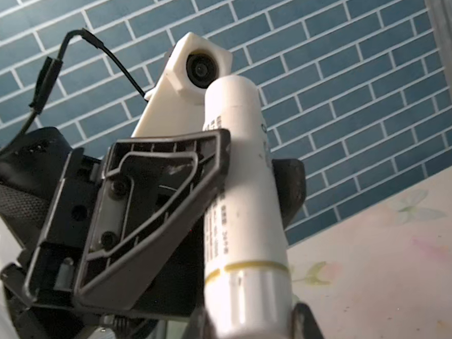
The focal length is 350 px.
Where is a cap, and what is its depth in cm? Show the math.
Pixel: (247, 308)
Edge pixels: (208, 312), (289, 312)
Span in the image = 289 − 208 = 81 px
Actual span ≈ 2.1 cm
Distance from the camera = focal length × actual span ÷ span in the image = 350 × 2.1 ÷ 81 = 9.1 cm
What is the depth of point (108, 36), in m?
0.642
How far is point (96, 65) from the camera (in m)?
0.648
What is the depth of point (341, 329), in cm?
46.8
